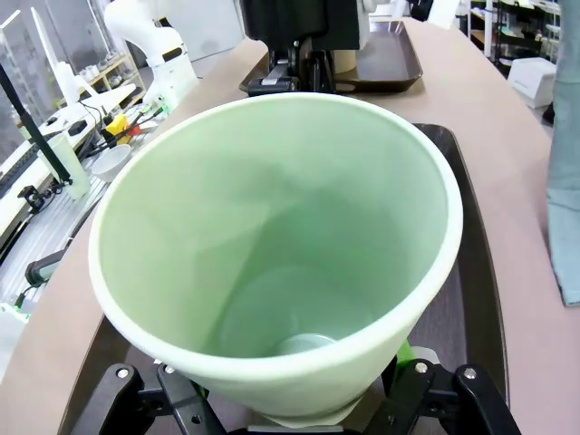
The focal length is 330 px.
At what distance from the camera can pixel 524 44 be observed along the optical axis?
1.91 meters

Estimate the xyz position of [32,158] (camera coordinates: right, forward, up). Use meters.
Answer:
(-0.884, 0.847, 0.226)

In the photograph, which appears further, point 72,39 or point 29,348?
point 72,39

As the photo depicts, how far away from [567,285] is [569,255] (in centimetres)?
3.4

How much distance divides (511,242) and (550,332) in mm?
86

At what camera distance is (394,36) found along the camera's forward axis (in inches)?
25.02

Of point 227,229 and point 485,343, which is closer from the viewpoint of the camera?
point 227,229

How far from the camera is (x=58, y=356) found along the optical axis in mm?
240

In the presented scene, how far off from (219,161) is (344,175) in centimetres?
4.7

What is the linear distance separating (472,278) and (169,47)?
0.87m

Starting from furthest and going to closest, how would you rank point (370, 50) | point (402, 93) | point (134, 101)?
point (134, 101) → point (370, 50) → point (402, 93)

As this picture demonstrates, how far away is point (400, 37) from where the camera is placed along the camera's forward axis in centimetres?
61.5

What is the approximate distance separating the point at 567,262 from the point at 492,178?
0.12 m

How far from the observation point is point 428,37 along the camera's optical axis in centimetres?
61.6

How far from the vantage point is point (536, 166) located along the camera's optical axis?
0.942 ft

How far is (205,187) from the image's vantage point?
0.12 m

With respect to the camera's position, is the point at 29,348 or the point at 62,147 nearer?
the point at 29,348

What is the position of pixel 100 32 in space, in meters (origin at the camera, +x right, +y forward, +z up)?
(-2.033, 2.610, 2.027)

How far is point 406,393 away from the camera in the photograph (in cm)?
8.3

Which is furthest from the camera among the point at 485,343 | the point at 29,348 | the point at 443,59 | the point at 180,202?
the point at 443,59

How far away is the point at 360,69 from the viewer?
0.52m

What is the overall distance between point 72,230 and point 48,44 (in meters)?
0.59

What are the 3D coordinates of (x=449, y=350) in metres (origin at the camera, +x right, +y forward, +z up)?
(0.102, 0.188, -0.082)
